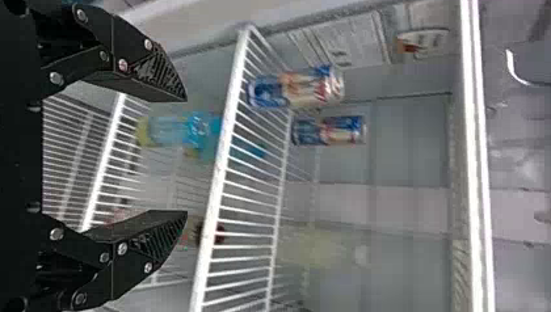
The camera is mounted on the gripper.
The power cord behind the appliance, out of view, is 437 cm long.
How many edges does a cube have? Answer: Twelve edges
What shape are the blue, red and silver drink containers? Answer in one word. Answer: Cylindrical
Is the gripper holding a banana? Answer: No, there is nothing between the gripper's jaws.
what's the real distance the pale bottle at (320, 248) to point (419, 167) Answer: 286 millimeters
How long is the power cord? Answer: 437 cm
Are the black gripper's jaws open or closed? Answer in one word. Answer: Open
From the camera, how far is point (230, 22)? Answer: 447 millimeters
